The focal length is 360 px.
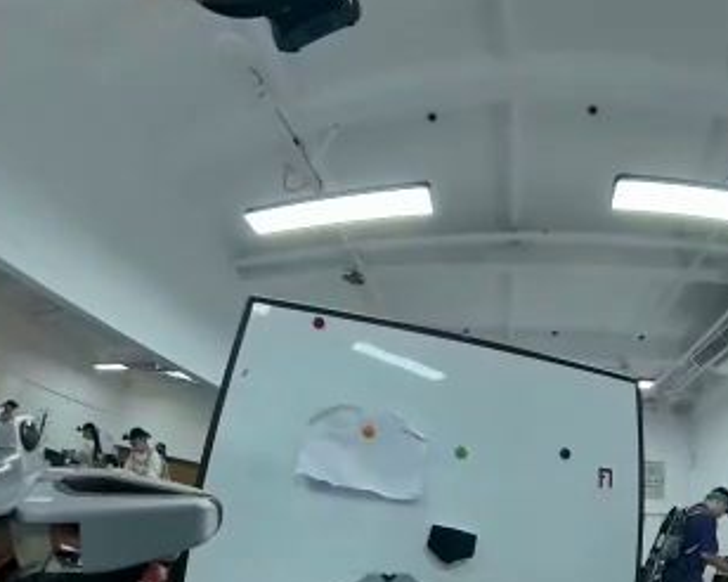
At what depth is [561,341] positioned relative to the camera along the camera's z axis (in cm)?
405.9

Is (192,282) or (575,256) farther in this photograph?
(192,282)

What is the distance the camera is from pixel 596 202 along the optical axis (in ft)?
8.74

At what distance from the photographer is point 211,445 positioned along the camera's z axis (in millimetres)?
750

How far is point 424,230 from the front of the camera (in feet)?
11.22

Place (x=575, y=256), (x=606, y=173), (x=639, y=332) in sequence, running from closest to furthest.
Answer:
(x=606, y=173), (x=575, y=256), (x=639, y=332)

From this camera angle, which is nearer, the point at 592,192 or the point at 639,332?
the point at 592,192

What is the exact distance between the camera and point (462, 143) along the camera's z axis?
2649 mm

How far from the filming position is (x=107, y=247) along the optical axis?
331.2cm

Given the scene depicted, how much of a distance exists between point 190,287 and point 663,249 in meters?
4.94

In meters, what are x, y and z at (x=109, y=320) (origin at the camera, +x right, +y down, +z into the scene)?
(-2.576, 0.163, 3.277)

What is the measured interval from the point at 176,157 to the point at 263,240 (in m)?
1.16

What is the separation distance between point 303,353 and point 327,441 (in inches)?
9.25

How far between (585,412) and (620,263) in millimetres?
2609

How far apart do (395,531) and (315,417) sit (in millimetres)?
328

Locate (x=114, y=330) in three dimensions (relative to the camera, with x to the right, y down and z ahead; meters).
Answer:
(-2.579, 0.267, 3.338)

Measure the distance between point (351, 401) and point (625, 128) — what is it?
2669mm

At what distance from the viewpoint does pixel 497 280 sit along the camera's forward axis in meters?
3.56

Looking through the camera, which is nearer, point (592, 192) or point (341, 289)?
point (592, 192)

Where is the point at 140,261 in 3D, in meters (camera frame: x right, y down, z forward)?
(-2.426, -0.429, 3.706)

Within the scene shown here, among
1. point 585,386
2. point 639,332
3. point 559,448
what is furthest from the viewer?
point 639,332

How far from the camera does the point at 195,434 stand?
4521 mm

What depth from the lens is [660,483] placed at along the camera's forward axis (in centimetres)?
355.4
